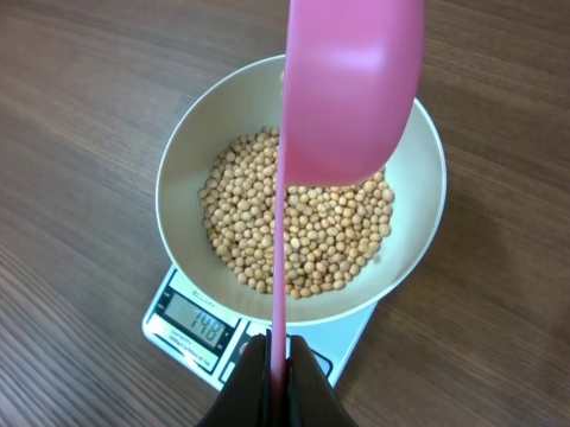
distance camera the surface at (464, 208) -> Estimated at 29.7 centimetres.
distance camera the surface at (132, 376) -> Estimated at 30.8 centimetres.
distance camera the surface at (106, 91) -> Estimated at 40.7 centimetres.
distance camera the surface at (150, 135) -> Estimated at 37.7 centimetres.
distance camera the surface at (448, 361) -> Estimated at 26.8 centimetres.
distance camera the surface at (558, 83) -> Estimated at 31.2 centimetres.
